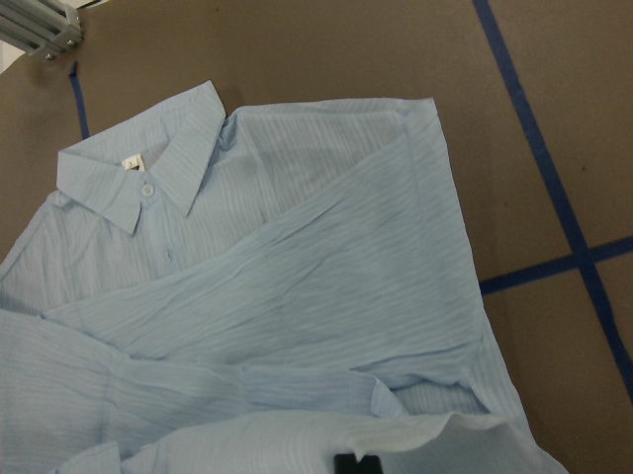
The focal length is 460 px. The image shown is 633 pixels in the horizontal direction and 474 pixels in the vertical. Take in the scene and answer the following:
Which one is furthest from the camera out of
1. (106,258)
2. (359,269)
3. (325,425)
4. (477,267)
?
(106,258)

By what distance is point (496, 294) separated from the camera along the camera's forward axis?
1.069 feet

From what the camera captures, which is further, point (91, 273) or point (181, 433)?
point (91, 273)

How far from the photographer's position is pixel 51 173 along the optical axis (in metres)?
0.503

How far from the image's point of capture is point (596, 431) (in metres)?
0.295

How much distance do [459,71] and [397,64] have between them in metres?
0.050

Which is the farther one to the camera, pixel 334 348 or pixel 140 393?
pixel 140 393

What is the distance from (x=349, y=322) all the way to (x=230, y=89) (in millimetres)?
241

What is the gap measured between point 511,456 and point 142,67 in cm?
46.5

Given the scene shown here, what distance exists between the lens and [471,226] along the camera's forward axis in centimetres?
33.7

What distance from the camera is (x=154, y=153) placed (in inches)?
17.74

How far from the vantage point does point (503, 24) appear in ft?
1.125

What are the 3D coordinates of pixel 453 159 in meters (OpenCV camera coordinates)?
(0.103, -0.058, 0.346)

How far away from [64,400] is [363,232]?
35.0 cm

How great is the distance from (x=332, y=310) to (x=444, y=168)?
139 mm

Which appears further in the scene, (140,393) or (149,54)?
(149,54)

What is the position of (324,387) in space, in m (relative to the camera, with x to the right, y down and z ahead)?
(0.006, 0.120, 0.359)

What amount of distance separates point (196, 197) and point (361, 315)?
19.0 centimetres

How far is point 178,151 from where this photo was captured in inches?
17.18

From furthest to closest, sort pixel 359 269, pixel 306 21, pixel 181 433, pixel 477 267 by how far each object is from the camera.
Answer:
pixel 306 21, pixel 359 269, pixel 477 267, pixel 181 433

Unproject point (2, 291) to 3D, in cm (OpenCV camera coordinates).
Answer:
(-35.3, 6.3, 51.1)

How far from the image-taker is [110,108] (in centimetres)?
48.1

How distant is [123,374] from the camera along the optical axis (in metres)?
0.435
